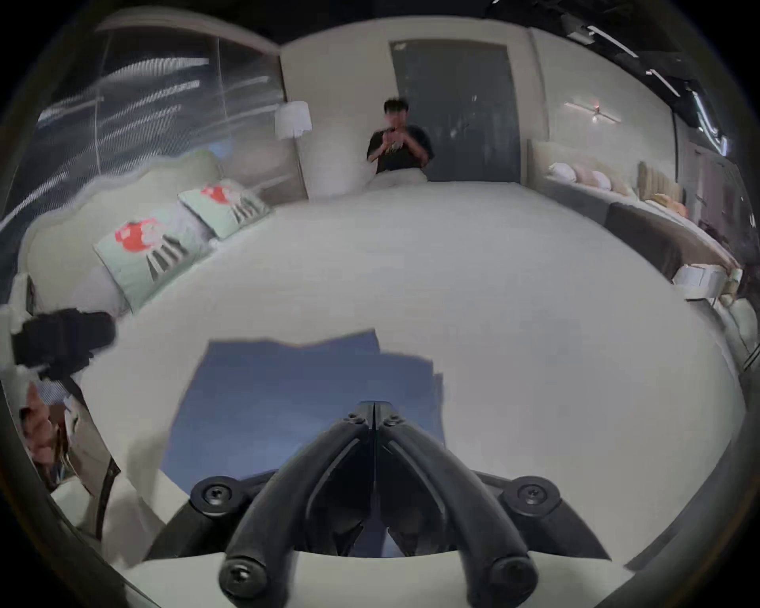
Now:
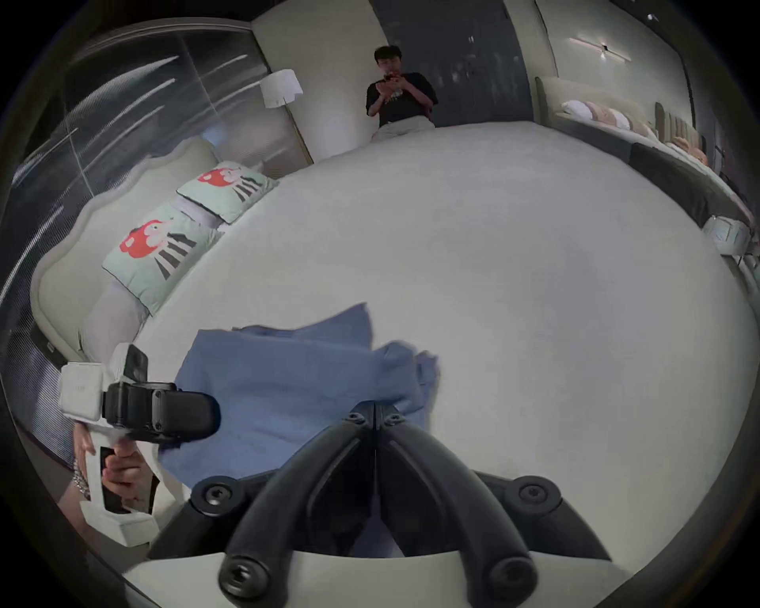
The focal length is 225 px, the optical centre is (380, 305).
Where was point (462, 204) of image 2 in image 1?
[451, 254]
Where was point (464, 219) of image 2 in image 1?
[452, 267]
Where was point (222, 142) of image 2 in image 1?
[227, 158]
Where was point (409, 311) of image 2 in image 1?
[405, 338]
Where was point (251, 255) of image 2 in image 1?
[247, 274]
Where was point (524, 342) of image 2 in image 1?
[504, 366]
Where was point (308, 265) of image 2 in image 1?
[308, 291]
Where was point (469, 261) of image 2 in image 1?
[456, 302]
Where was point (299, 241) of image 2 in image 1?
[298, 268]
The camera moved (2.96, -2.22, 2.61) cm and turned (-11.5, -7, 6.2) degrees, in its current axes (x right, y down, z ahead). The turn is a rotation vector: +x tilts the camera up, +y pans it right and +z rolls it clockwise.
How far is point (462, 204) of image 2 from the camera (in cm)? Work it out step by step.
Same point in image 1: (451, 254)
Lens distortion: too large to triangulate
Estimated depth ≈ 30.3 cm
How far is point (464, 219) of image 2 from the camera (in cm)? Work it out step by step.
Same point in image 1: (452, 267)
Lens distortion: too large to triangulate
Estimated depth ≈ 27.4 cm
